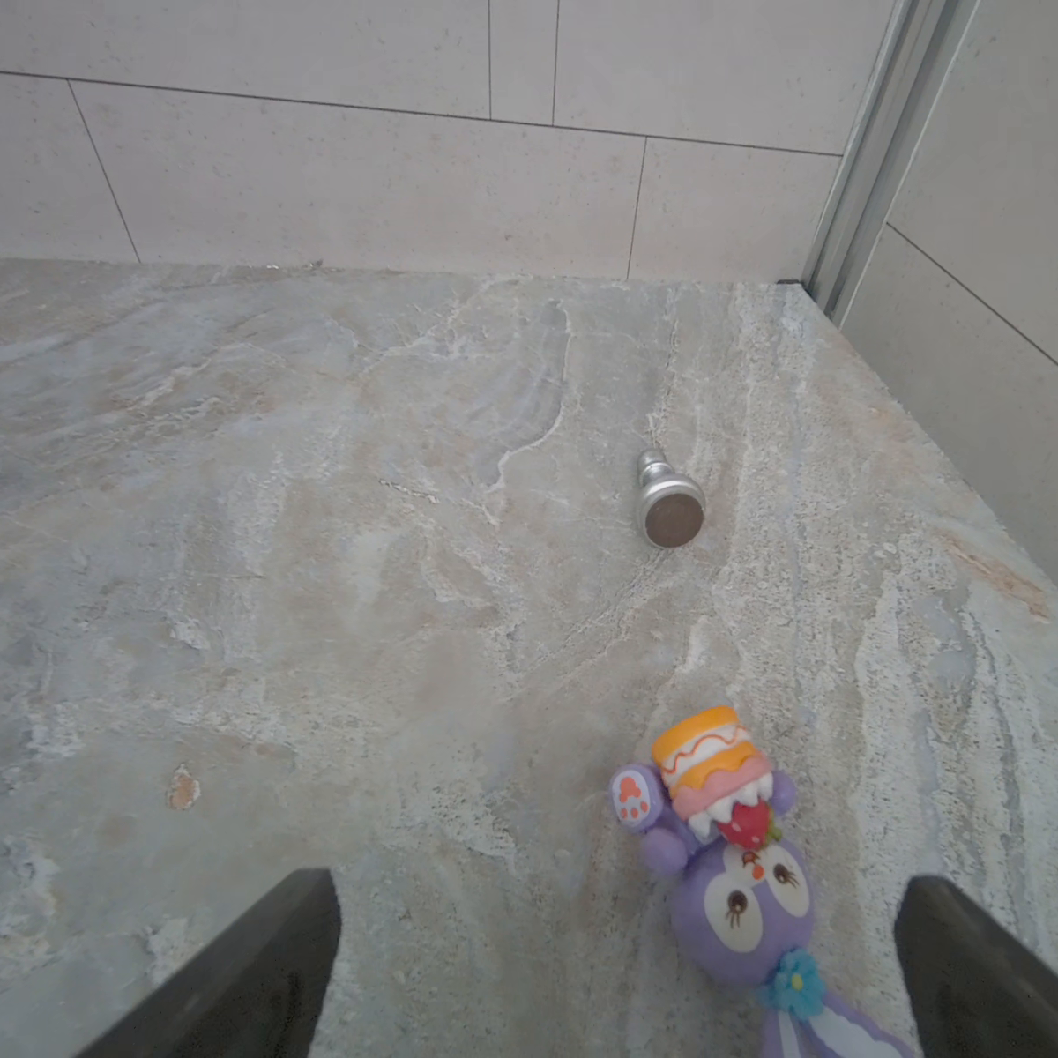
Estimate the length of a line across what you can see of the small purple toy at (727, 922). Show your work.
True size ≈ 3.5 cm
Edge pixels: (680, 945), (810, 883)
Apparent size = sqrt((810 - 680)^2 + (945 - 883)^2) = 144 px
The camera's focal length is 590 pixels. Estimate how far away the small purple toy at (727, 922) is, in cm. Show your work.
Depth = focal length * true size / apparent size = 590 * 3.5 / 144 = 14.3 cm
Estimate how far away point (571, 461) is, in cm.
27.8
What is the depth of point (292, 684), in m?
0.19
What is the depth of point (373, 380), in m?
0.30
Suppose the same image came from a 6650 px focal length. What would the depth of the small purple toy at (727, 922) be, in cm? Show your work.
Depth = focal length * true size / apparent size = 6650 * 3.5 / 144 = 161.6 cm
